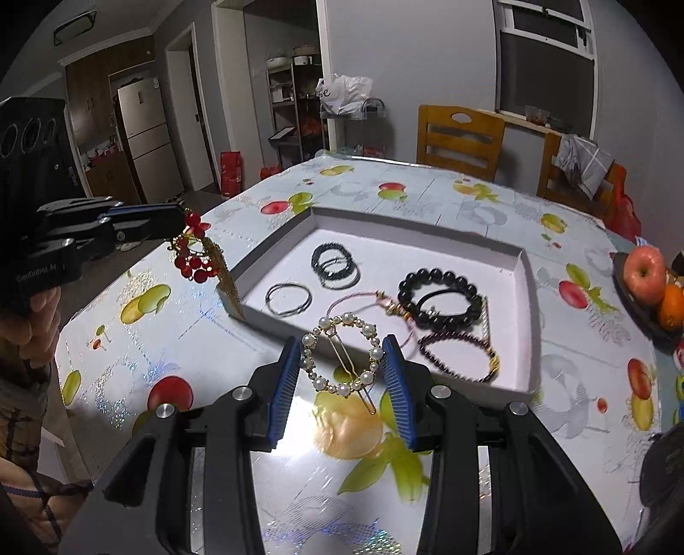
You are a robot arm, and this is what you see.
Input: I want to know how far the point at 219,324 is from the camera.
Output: 25.5 cm from the camera.
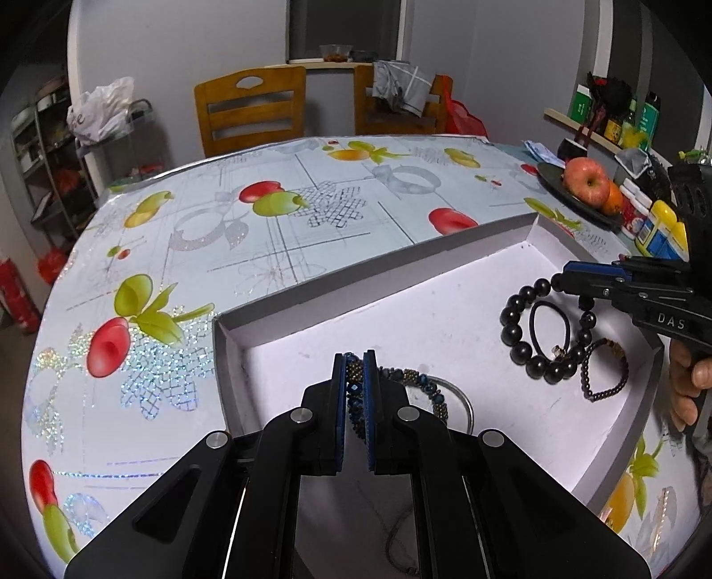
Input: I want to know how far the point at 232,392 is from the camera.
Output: 11.4 cm from the camera.
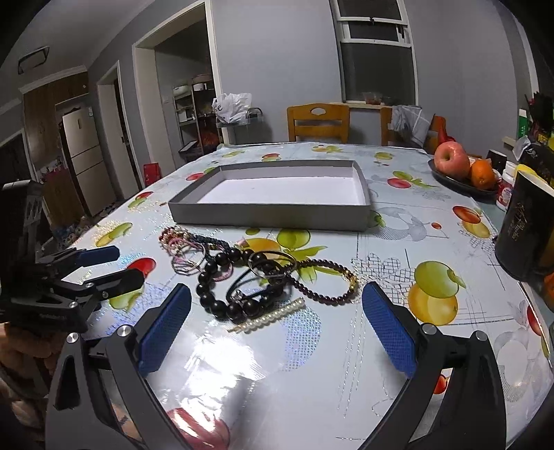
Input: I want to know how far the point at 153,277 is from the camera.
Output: 22.1 cm from the camera.
